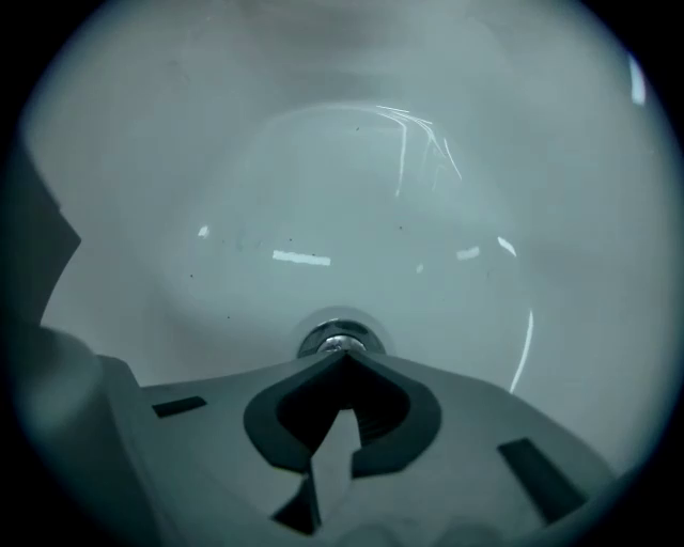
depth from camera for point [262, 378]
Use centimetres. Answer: Around 6 centimetres
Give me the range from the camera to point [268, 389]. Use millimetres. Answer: Around 56 millimetres
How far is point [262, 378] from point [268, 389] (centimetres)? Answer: Around 1 centimetre
